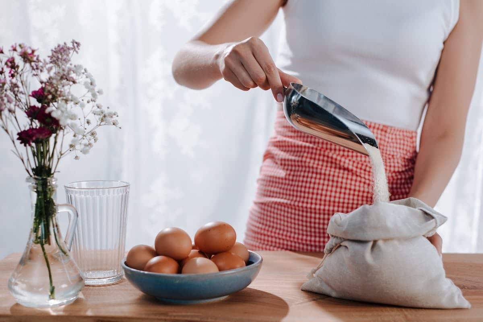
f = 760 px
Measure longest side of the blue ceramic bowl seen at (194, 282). roughly 168 mm
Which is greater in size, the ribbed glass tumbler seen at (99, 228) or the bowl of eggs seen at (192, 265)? the bowl of eggs
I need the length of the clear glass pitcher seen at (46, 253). roughly 174 mm
